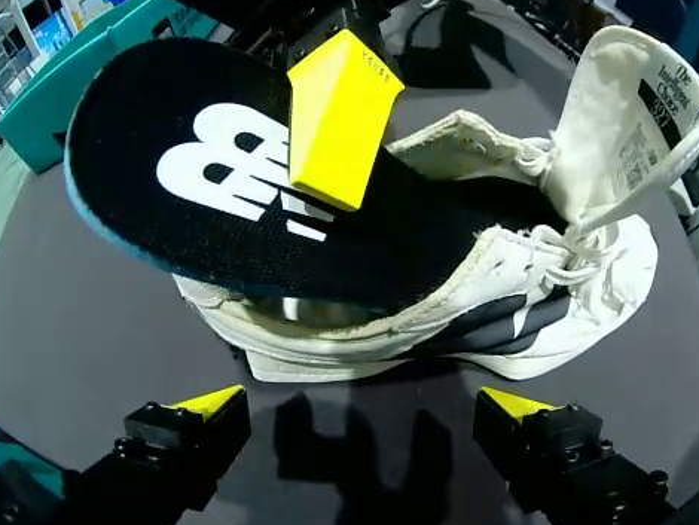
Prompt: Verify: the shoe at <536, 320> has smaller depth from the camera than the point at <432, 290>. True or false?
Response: false

